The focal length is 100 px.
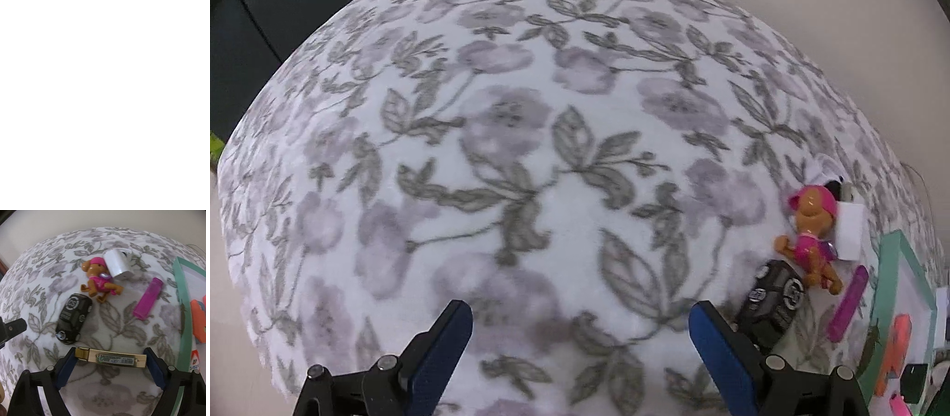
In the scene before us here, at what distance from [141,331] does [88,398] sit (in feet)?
0.393

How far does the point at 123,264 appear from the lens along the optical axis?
121 millimetres

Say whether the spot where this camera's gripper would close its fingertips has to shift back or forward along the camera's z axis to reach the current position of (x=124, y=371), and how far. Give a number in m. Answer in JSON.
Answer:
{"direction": "back", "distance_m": 0.022}

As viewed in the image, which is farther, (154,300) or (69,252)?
(69,252)

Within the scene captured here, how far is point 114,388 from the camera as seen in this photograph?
0.096 meters

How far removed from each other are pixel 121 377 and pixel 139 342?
0.052m

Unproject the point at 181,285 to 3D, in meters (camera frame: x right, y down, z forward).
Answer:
(0.130, -0.051, 0.120)

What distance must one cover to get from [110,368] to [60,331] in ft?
0.262

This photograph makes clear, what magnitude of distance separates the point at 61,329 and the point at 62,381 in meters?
0.068

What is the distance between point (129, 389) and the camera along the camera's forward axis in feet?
0.303

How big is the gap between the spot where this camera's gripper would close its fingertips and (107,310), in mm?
54

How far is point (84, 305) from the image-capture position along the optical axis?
12.6cm

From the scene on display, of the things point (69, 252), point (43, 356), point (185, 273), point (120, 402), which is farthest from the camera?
point (69, 252)

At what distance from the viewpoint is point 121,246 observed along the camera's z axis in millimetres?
206

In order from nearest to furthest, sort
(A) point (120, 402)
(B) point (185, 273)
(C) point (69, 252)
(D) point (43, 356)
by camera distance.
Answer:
1. (A) point (120, 402)
2. (D) point (43, 356)
3. (B) point (185, 273)
4. (C) point (69, 252)

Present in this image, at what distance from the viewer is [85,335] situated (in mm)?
129

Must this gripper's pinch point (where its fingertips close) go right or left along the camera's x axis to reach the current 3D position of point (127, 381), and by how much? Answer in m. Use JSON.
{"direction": "right", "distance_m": 0.018}

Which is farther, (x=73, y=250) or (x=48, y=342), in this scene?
(x=73, y=250)

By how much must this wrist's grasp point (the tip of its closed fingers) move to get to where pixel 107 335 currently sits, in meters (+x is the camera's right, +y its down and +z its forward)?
(-0.005, -0.019, 0.000)

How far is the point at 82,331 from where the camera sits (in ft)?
0.433

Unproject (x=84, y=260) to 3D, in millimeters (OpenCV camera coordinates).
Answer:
(-42, -117, 194)

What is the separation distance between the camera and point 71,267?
193mm

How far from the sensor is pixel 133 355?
0.303 ft

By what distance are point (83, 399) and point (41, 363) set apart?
87 millimetres

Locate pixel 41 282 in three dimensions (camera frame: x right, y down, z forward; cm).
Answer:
(-15.2, -7.8, 19.5)

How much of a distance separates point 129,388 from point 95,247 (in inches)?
11.85

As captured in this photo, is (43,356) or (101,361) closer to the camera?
(101,361)
